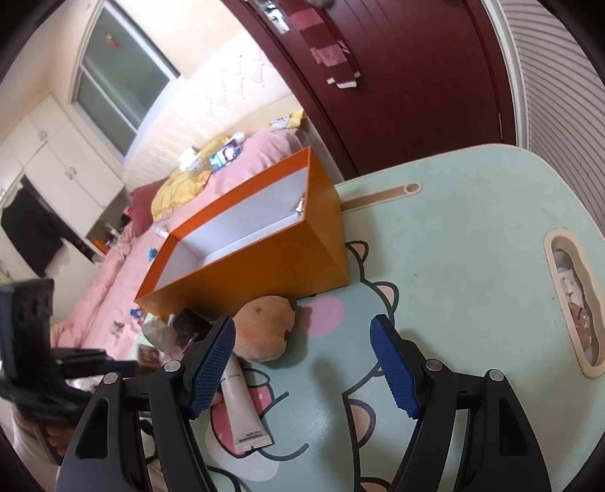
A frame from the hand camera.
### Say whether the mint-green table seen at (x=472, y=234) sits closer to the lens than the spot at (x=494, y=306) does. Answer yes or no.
No.

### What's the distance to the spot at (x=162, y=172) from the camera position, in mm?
~1343 mm.

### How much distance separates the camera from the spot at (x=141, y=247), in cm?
~102.4 cm.

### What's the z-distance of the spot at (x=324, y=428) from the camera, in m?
~0.110 m.

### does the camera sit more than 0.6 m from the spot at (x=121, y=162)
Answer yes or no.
Yes.

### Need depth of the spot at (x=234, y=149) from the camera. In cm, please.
~85.6 cm.

